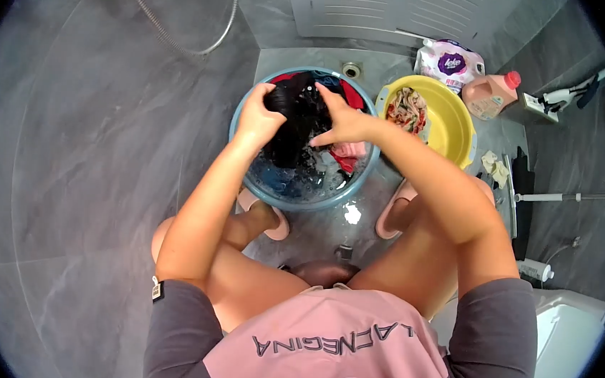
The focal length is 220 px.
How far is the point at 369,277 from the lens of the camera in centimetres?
46.4

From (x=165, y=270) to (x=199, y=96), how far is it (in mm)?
438

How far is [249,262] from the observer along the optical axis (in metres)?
0.46

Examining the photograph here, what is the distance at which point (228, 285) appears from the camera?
385mm

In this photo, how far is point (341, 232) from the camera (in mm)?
775

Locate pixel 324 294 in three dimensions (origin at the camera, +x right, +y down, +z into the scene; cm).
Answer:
(3.8, 17.6, 34.0)

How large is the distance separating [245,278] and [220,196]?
0.22 meters

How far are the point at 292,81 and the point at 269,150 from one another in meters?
0.23

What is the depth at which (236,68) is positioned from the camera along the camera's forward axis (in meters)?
0.66

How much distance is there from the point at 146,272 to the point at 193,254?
0.584 ft

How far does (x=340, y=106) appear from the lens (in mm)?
375

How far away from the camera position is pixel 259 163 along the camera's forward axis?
66.0 centimetres

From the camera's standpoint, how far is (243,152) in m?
0.31

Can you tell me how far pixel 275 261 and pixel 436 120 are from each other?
84.5 centimetres

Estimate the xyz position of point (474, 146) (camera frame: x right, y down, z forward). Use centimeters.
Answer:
(60.3, -14.8, 58.9)

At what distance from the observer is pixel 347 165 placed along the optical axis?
25.18 inches

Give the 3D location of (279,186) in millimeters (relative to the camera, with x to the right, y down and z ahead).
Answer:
(-69, -7, 653)

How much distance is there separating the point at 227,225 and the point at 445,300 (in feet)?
1.56
